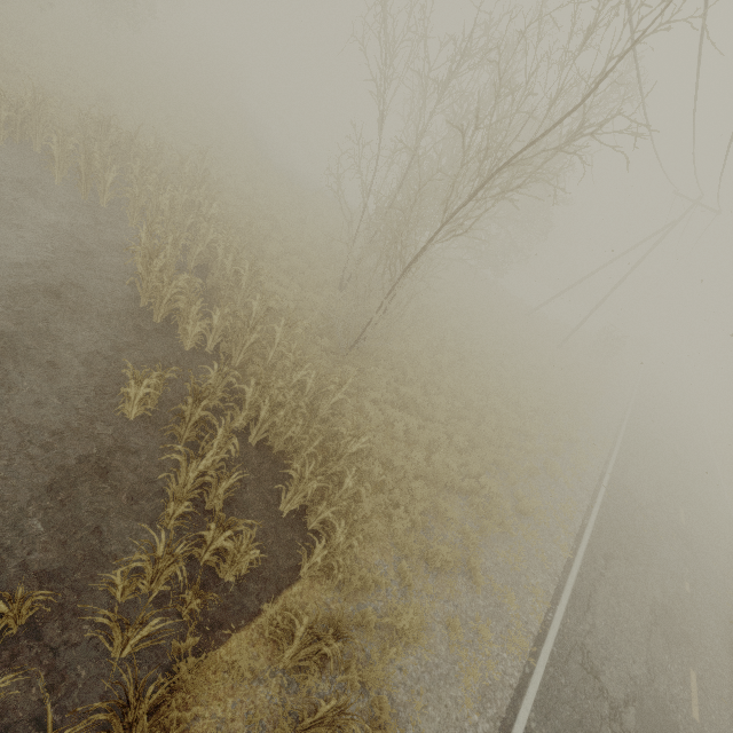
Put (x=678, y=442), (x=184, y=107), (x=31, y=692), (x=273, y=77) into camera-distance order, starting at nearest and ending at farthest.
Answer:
(x=31, y=692), (x=184, y=107), (x=678, y=442), (x=273, y=77)

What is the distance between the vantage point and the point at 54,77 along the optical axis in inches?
633

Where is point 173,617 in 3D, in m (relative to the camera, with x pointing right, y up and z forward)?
(-2.97, -3.87, 5.64)

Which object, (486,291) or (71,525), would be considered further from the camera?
(486,291)

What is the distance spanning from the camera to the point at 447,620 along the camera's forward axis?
7.59m

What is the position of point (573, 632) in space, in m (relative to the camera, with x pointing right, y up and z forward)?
(5.04, -6.49, 8.93)

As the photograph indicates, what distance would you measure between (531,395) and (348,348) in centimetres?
1057

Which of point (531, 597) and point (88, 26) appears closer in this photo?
point (531, 597)

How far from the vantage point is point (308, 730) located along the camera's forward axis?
5.04 meters

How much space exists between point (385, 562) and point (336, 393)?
13.3ft

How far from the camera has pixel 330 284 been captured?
630 inches

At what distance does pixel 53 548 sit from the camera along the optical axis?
5.50 metres

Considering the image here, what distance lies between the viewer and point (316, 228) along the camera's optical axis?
1934 centimetres

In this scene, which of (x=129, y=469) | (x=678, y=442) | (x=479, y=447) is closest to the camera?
(x=129, y=469)

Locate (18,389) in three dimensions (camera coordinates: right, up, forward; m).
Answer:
(-6.46, -0.44, 6.81)

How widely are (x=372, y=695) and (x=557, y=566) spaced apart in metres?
7.04

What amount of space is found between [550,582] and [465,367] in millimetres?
8808

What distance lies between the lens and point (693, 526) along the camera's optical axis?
1700 cm

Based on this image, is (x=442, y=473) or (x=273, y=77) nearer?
(x=442, y=473)

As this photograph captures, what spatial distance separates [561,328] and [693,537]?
21.9 metres

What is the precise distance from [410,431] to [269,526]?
5.59m
